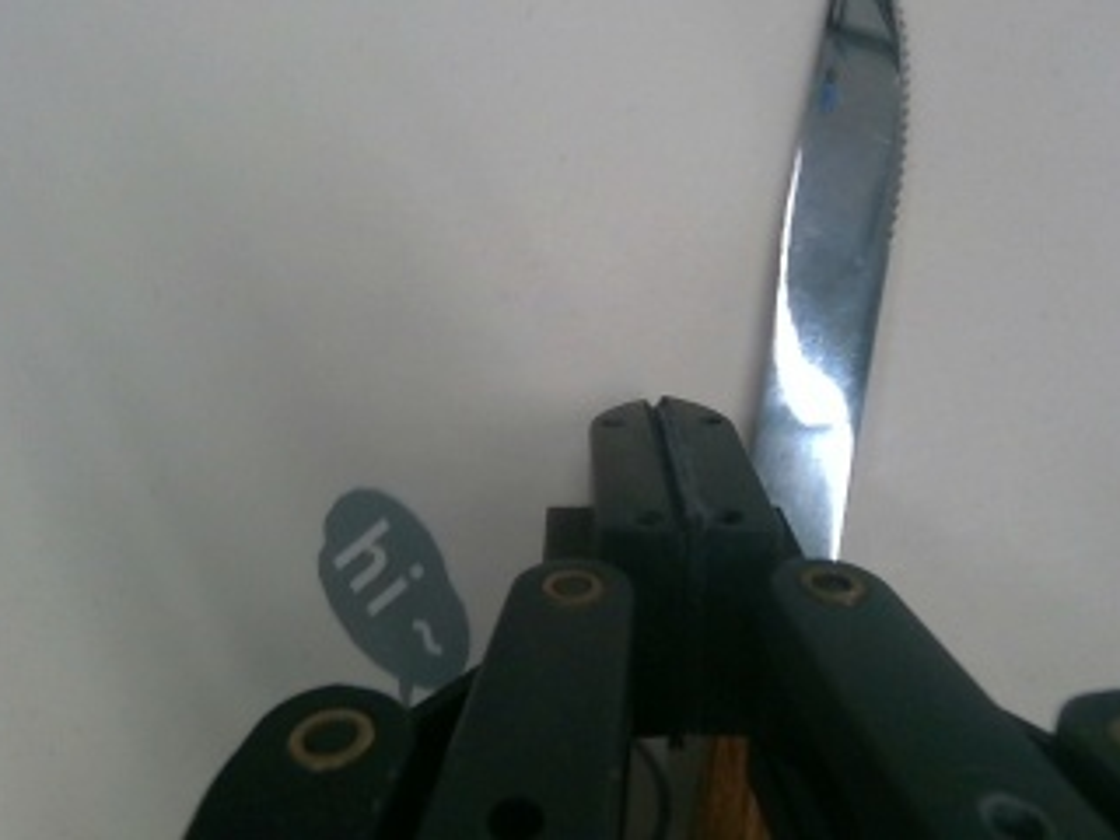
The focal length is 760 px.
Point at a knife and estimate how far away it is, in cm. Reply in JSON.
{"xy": [848, 148], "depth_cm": 11.6}
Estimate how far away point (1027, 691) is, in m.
0.103
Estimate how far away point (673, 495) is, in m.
0.080
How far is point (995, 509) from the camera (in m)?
0.107
